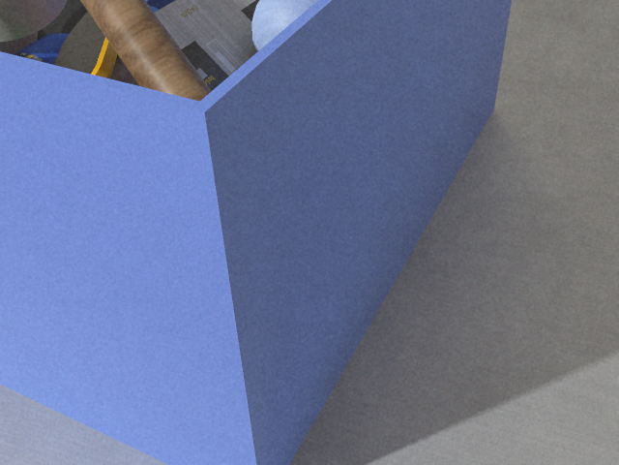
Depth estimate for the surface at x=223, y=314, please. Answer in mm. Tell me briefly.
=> 251 mm from the camera.
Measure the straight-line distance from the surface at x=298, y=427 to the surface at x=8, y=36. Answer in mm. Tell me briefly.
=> About 360 mm apart.
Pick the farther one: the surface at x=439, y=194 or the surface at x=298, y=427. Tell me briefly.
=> The surface at x=439, y=194, I'd say.
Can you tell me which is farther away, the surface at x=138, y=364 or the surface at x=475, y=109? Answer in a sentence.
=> The surface at x=475, y=109 is more distant.
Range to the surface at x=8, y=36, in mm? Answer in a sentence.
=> The camera is 515 mm from the surface at x=8, y=36.
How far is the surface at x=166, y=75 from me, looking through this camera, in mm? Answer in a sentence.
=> It's roughly 303 mm from the lens.
